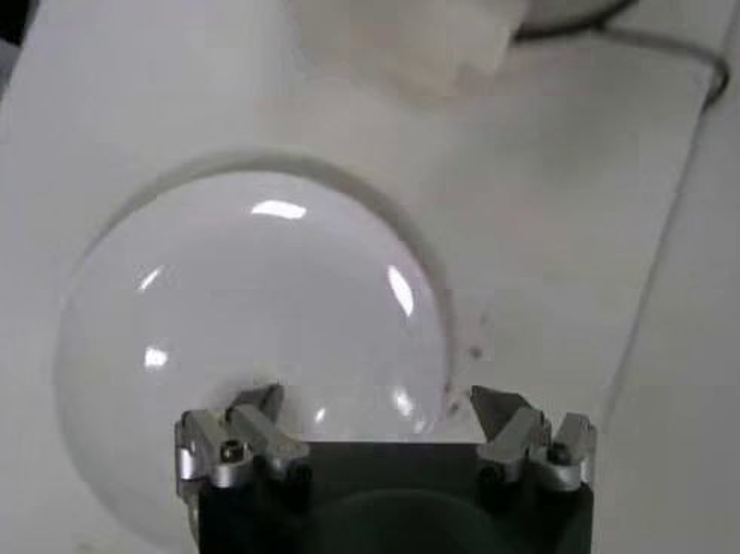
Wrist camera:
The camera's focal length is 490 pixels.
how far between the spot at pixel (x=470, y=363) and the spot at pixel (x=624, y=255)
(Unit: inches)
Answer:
7.4 inches
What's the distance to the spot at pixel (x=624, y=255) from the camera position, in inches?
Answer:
19.3 inches
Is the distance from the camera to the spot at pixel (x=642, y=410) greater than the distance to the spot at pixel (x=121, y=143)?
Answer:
yes
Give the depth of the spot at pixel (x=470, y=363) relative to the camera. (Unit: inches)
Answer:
18.1 inches
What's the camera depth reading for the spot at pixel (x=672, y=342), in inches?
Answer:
18.2 inches
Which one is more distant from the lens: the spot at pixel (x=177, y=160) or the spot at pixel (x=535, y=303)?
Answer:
the spot at pixel (x=535, y=303)
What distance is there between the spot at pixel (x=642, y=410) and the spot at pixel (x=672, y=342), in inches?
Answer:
2.7 inches
